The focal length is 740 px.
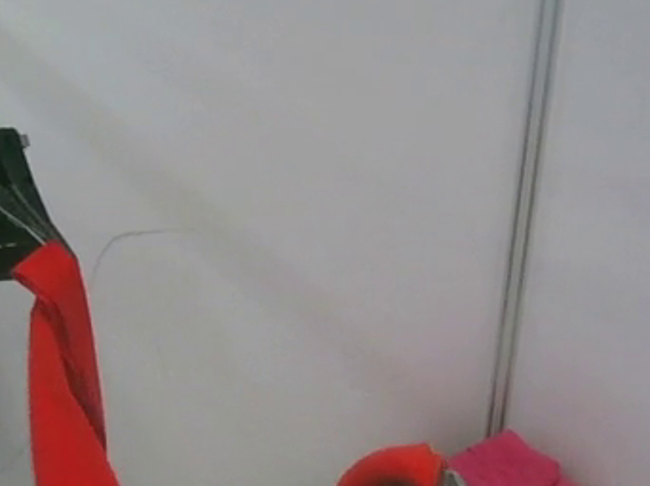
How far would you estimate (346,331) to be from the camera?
3.414ft

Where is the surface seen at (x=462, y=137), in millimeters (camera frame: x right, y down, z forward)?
(192, -144, 1053)

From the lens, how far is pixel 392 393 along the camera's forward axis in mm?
1111

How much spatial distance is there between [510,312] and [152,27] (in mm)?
665

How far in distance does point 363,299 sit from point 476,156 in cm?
25.9

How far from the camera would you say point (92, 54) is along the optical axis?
78.6 cm

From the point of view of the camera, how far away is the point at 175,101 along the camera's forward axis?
0.842 meters

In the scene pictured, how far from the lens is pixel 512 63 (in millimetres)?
1066

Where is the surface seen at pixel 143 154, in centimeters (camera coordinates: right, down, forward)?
(-20.0, -9.5, 83.8)

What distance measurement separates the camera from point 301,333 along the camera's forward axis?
3.284 feet

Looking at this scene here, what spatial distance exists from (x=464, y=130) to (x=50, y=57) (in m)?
0.549

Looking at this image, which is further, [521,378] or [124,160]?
[521,378]

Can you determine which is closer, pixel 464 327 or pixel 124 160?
pixel 124 160

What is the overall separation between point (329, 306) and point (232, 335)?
144 millimetres

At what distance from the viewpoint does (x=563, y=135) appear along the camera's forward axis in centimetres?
104.0

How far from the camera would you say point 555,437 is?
1077 millimetres

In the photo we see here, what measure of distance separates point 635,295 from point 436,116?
354 millimetres

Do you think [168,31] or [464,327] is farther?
[464,327]

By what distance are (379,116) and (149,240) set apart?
0.334m

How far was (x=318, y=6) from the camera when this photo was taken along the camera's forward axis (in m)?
0.899

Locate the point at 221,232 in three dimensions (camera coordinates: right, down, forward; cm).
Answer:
(-12.5, -1.1, 90.7)
